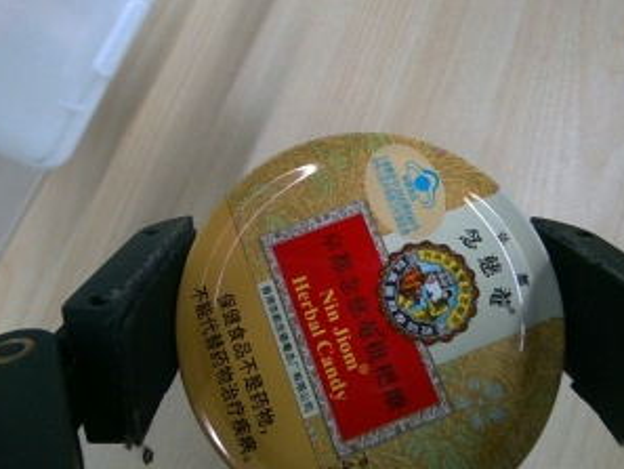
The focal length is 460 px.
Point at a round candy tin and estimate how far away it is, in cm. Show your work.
Position in the image: (370, 318)
Endpoints: (179, 303), (559, 299)
Span in pixels = √((559 - 179)² + (303 - 299)²) = 380 px
Actual span ≈ 6.4 cm
Depth = focal length · actual span / span in pixels = 460 · 6.4 / 380 = 7.7 cm
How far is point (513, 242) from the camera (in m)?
0.08
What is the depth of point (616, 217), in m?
0.15
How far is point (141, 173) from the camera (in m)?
0.15
